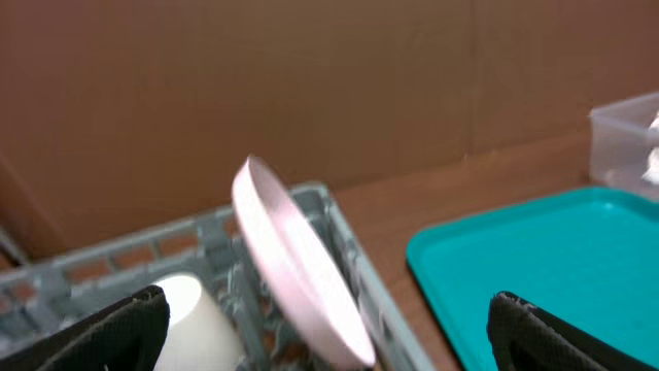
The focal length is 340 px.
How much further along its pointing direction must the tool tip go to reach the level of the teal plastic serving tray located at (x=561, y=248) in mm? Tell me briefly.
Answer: Still 235 mm.
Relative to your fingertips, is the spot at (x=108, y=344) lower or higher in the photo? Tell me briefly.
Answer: The spot at (x=108, y=344) is lower in the photo.
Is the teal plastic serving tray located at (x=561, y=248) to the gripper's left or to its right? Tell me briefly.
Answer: Should be right.
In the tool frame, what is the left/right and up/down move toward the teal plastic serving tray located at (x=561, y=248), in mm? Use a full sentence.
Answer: The gripper should go 261 mm to the right and 156 mm down.
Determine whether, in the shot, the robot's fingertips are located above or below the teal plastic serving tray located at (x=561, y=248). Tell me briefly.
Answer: In the shot, the robot's fingertips are below the teal plastic serving tray located at (x=561, y=248).
